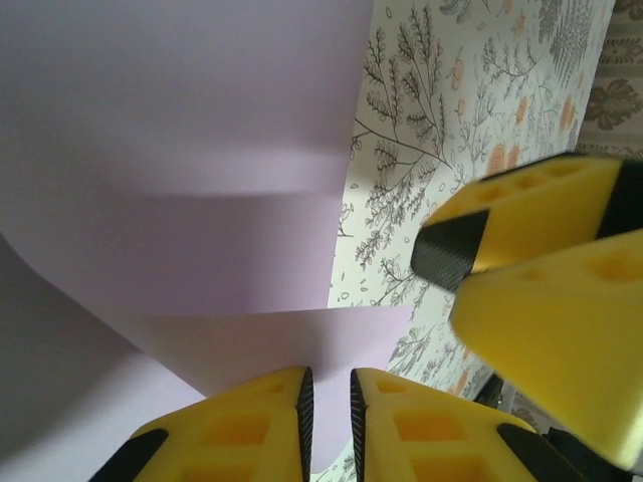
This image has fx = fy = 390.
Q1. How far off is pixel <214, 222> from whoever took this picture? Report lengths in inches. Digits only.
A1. 4

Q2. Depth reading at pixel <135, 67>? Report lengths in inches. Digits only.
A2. 3

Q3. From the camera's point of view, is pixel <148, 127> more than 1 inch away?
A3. yep

